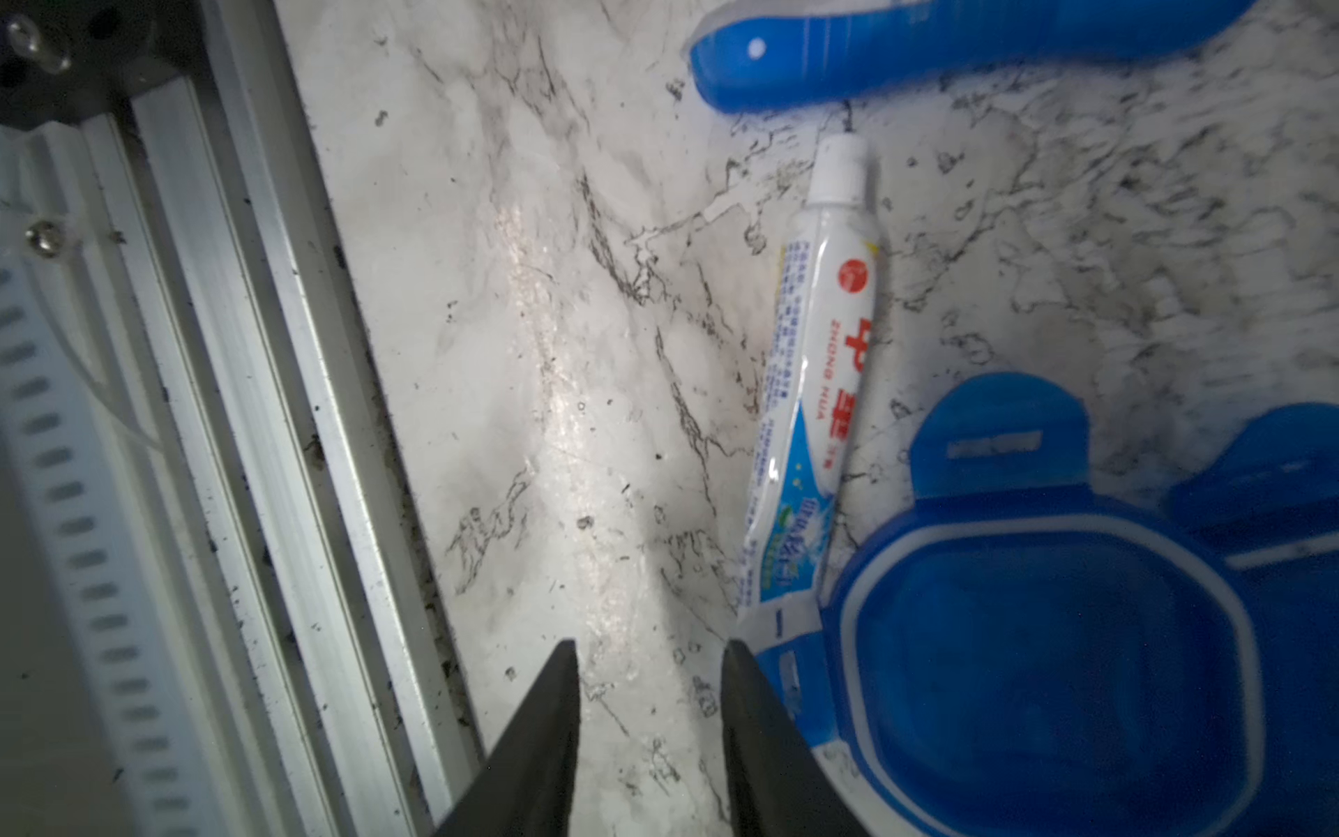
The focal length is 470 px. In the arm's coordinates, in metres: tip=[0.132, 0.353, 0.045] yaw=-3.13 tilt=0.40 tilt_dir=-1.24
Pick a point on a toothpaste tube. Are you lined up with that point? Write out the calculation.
Toothpaste tube: at (818, 377)
Where the gripper would land: (672, 593)
Offset right in the picture ≈ 0.034 m
Offset up in the picture ≈ 0.056 m
Picture right, in the arm's axes = (cos(yaw), sin(yaw)) = (cos(-3.13), sin(-3.13)) = (-1.000, -0.012)
Picture up, in the arm's axes = (-sin(yaw), cos(yaw)) = (0.012, -1.000)
Move = offset right × picture right + offset up × picture up = 0.034 × (-1.000, -0.012) + 0.056 × (0.012, -1.000) = (-0.033, -0.056) m
Target = tip + move = (0.132, 0.353) + (-0.033, -0.056) = (0.099, 0.297) m
Distance to move = √((-0.033)² + (-0.056)²) = 0.065 m
Lined up (within 0.02 m)? 0.065 ≥ 0.02, so no
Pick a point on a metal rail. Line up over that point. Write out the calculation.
Metal rail: at (217, 363)
Where the gripper would land: (672, 593)
Offset right in the picture ≈ -0.138 m
Offset up in the picture ≈ 0.057 m
Picture right, in the arm's axes = (cos(yaw), sin(yaw)) = (cos(-3.13), sin(-3.13)) = (-1.000, -0.012)
Picture up, in the arm's axes = (-sin(yaw), cos(yaw)) = (0.012, -1.000)
Move = offset right × picture right + offset up × picture up = -0.138 × (-1.000, -0.012) + 0.057 × (0.012, -1.000) = (0.139, -0.055) m
Target = tip + move = (0.132, 0.353) + (0.139, -0.055) = (0.271, 0.298) m
Distance to move = √(0.139² + (-0.055)²) = 0.149 m
Lined up already (within 0.02 m)? 0.149 ≥ 0.02, so no
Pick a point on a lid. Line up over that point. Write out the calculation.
Lid: at (1050, 653)
Where the gripper would land: (672, 593)
Offset right in the picture ≈ 0.090 m
Offset up in the picture ≈ -0.004 m
Picture right, in the arm's axes = (cos(yaw), sin(yaw)) = (cos(-3.13), sin(-3.13)) = (-1.000, -0.012)
Picture up, in the arm's axes = (-sin(yaw), cos(yaw)) = (0.012, -1.000)
Move = offset right × picture right + offset up × picture up = 0.090 × (-1.000, -0.012) + (-0.004) × (0.012, -1.000) = (-0.090, 0.003) m
Target = tip + move = (0.132, 0.353) + (-0.090, 0.003) = (0.042, 0.356) m
Distance to move = √((-0.090)² + 0.003²) = 0.090 m
Lined up already (within 0.02 m)? 0.090 ≥ 0.02, so no
